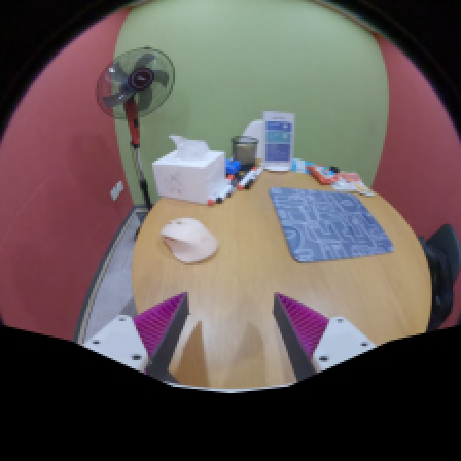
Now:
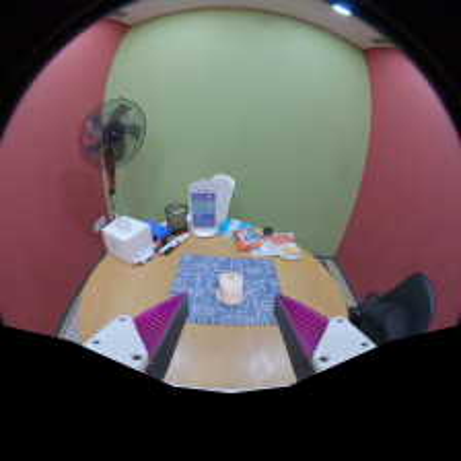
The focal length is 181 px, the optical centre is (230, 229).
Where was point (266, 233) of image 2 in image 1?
[334, 171]
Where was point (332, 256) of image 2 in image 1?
hidden
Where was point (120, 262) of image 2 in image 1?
[185, 204]
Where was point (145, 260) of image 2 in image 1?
[224, 195]
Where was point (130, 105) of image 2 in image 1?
[155, 54]
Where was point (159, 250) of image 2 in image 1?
[237, 183]
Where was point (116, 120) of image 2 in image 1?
[142, 66]
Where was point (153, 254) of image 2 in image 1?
[232, 188]
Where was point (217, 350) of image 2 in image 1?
[364, 287]
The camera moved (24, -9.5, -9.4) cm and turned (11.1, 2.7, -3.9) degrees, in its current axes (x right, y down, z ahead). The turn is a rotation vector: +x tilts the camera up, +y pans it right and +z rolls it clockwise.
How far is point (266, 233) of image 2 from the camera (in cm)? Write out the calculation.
Match in image 1: (334, 171)
Lens distortion: too large to triangulate
Depth ≈ 73.0 cm
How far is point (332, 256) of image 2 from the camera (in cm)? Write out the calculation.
Match in image 1: hidden, so can't triangulate
Depth ≈ 179.8 cm
